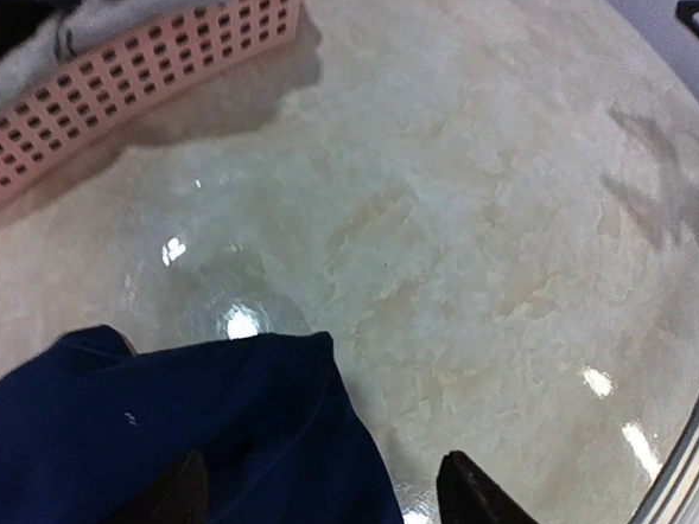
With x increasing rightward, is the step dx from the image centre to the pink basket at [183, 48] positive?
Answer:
No.
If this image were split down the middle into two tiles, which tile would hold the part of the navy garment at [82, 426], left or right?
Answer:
Left.
